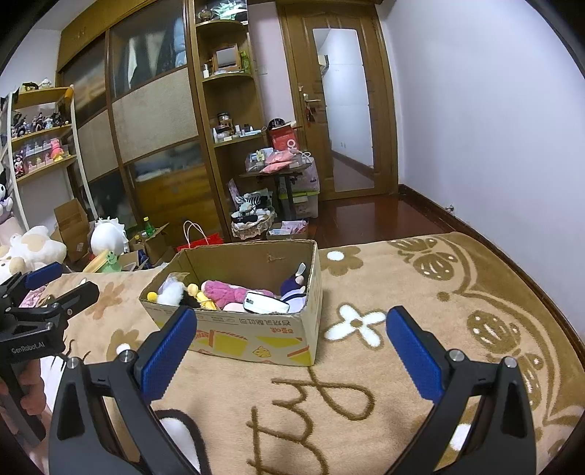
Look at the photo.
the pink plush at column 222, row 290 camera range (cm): 32.2
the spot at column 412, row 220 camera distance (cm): 154.0
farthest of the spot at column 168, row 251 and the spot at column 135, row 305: spot at column 168, row 251
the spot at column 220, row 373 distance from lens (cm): 26.6
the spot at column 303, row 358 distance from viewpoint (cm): 25.0
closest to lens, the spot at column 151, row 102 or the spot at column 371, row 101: spot at column 151, row 102
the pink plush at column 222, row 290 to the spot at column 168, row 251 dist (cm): 116.5
